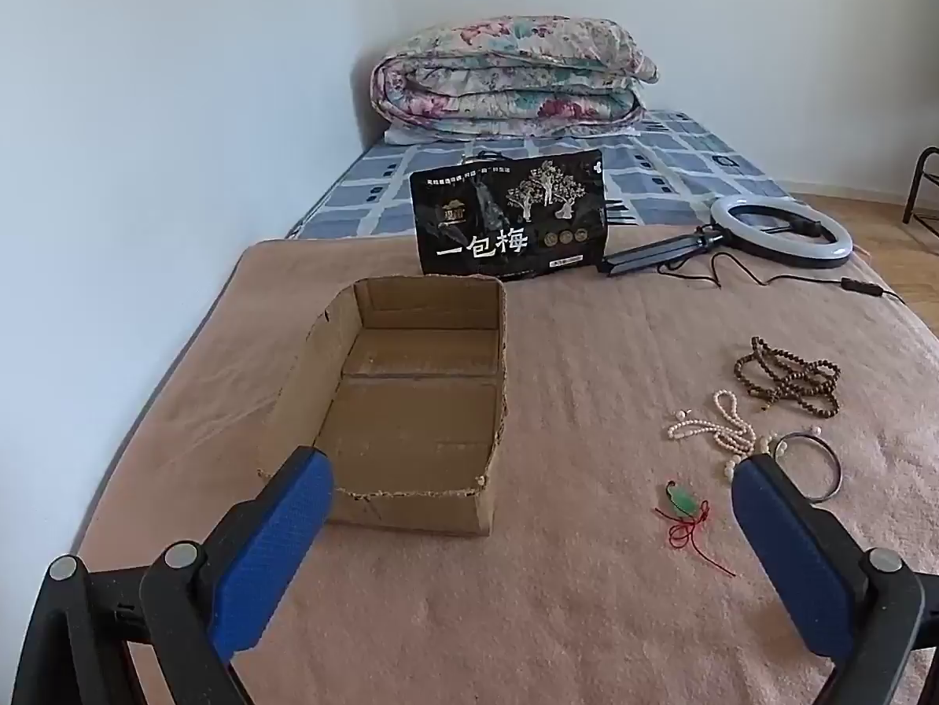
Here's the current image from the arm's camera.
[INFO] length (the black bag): 23.7 cm
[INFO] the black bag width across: 15.0 cm
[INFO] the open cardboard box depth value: 42.2 cm
